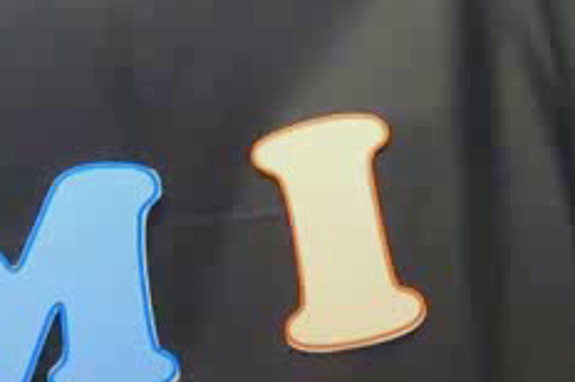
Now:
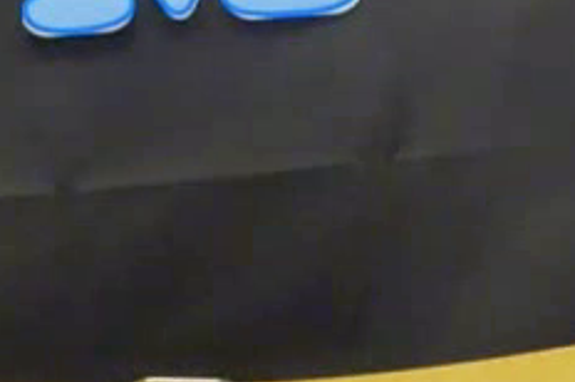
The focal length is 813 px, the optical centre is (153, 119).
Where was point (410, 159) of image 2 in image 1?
out of view
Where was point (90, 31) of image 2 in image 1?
out of view
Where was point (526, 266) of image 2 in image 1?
out of view
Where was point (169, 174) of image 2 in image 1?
out of view
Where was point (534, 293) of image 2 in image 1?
out of view
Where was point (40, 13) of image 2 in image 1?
out of view
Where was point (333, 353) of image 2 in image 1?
out of view
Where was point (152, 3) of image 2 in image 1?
out of view
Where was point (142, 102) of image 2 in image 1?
out of view
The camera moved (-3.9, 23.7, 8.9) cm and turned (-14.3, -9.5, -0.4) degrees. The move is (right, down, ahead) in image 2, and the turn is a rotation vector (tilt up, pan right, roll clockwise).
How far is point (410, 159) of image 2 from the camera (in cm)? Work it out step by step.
In image 1: out of view, so can't triangulate
Depth by eye ≈ 75.5 cm
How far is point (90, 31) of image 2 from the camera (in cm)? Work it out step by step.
In image 1: out of view, so can't triangulate
Depth by eye ≈ 76.0 cm
